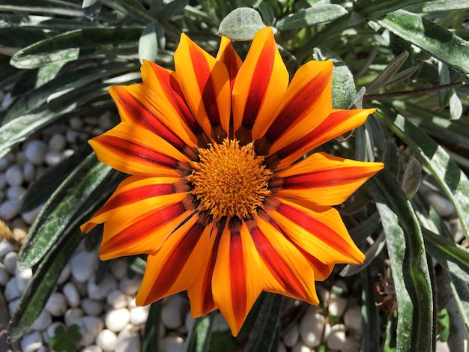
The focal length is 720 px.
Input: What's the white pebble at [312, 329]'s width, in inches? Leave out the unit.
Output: 0.3
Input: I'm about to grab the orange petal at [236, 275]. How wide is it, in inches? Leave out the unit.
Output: 0.5
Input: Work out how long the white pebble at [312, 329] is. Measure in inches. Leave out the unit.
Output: 0.5
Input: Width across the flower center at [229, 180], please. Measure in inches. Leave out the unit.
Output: 0.9
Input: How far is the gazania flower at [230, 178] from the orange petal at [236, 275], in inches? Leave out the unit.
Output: 1.1
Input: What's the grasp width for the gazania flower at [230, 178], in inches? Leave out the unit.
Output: 3.0
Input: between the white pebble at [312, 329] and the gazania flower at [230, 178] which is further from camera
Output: white pebble
